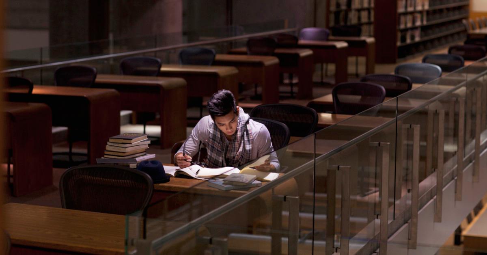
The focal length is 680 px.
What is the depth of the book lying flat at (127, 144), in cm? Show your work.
Edges: (106, 144), (150, 142)
Real span ≈ 26.3 cm
Span in pixels = sqrt((150 - 106)^2 + (144 - 142)^2) = 44 px
Depth = focal length * real span / span in pixels = 680 * 26.3 / 44 = 406.5 cm
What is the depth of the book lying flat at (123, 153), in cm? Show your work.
Edges: (104, 153), (146, 151)
Real span ≈ 25.2 cm
Span in pixels = sqrt((146 - 104)^2 + (153 - 151)^2) = 42 px
Depth = focal length * real span / span in pixels = 680 * 25.2 / 42 = 408.0 cm
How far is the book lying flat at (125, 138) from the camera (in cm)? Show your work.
Edges: (109, 137), (146, 138)
Real span ≈ 22.7 cm
Span in pixels = sqrt((146 - 109)^2 + (138 - 137)^2) = 37 px
Depth = focal length * real span / span in pixels = 680 * 22.7 / 37 = 417.2 cm
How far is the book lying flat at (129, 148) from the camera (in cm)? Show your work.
Edges: (105, 148), (148, 148)
Real span ≈ 25.7 cm
Span in pixels = 148 - 105 = 43 px
Depth = focal length * real span / span in pixels = 680 * 25.7 / 43 = 406.4 cm
